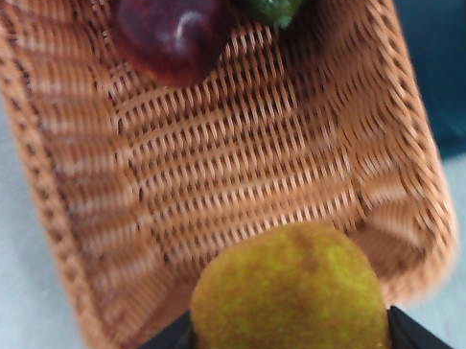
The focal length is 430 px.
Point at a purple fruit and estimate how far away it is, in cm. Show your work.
Location: (174, 29)
Opposite edges: (115, 35), (228, 35)
Apparent size = 228 - 115 = 113 px
True size ≈ 5.7 cm
Depth = focal length * true size / apparent size = 430 * 5.7 / 113 = 21.7 cm
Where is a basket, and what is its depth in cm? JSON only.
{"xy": [231, 169], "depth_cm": 27.2}
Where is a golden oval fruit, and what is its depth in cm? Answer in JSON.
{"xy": [292, 336], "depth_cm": 10.3}
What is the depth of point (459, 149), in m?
0.281
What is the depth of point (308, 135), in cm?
27.1
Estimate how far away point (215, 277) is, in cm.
11.5
